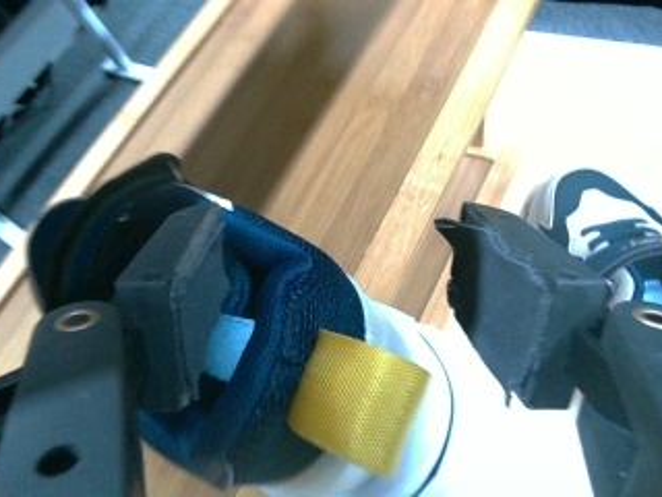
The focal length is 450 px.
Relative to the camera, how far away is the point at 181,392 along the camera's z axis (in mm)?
80

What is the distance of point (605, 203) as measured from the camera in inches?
13.28

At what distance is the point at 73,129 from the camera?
1.531 metres

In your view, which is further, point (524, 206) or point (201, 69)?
point (524, 206)

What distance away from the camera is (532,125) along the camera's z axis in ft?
1.456

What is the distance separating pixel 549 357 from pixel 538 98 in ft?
1.461

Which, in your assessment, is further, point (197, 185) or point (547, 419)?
point (547, 419)

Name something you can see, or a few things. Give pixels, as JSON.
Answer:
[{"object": "navy sneaker", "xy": [284, 342]}]

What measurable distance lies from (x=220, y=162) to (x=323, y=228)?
8.4 centimetres

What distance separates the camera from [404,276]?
203mm

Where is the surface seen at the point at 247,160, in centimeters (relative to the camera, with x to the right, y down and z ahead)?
(-4.9, -5.1, 26.0)

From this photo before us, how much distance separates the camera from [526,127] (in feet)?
1.459

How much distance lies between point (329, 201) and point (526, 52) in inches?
14.85

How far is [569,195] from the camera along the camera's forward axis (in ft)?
1.151

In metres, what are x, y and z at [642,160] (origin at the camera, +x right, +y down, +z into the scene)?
(0.271, -0.077, 0.401)

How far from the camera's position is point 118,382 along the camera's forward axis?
2.34 inches

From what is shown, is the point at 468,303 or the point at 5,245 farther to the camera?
the point at 5,245

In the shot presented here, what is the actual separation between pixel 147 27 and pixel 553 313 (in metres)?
1.929
